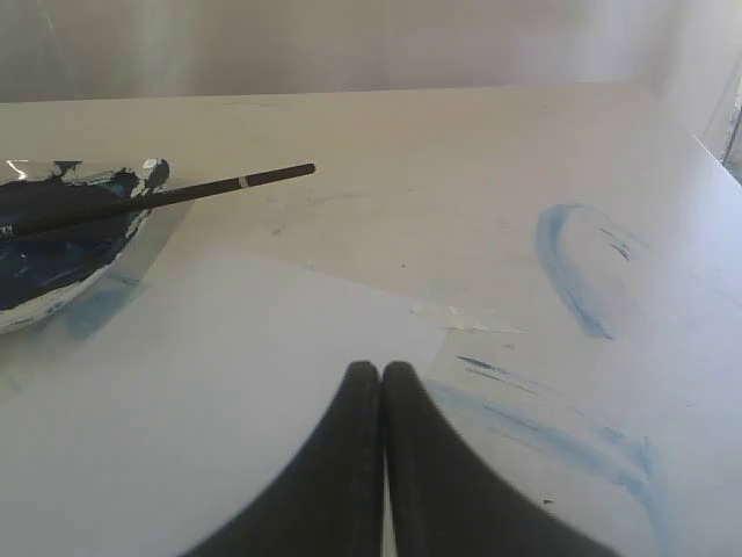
<question>How much does the wrist need to advance for the fingertips to be even with the paper at (x=174, y=417) in cm?</question>
<answer>About 16 centimetres.</answer>
<question>Looking at the wrist camera feed, what's the up/down separation between the paper at (x=174, y=417) and the gripper's pointing line in cm?</question>
<answer>Down 12 centimetres.</answer>
<question>Side offset from my fingertips to the paper at (x=174, y=417) in cm?</question>
<answer>Left 11 centimetres.</answer>
<question>Quick one: lateral offset from the jaws to the paint plate at (x=48, y=267) in cm?</question>
<answer>Left 24 centimetres.</answer>
<question>Would moving the gripper 60 centimetres in its pointing direction leave it still before the paint plate at (x=48, y=267)?</question>
<answer>No.</answer>
